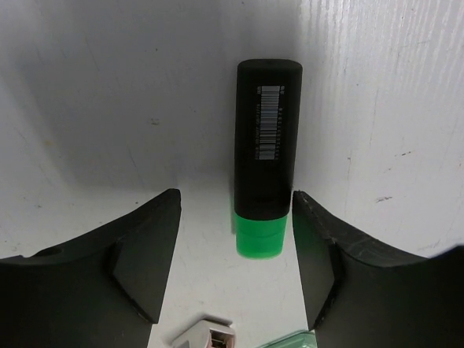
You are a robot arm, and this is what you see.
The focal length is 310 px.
Where does the black green-capped marker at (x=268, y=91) sit, left or right, with respect to the gripper?

right

What's the distance from the claw tips to the green cap in inches? No need to be exact. Just the number.

1

